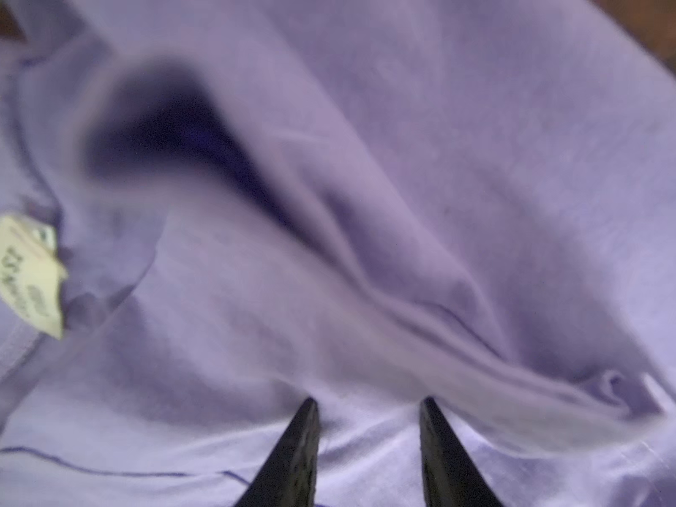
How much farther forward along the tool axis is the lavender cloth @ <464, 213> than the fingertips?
0.006 m
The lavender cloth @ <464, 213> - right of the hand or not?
yes
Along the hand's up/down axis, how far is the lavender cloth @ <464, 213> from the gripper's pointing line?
0.064 m up
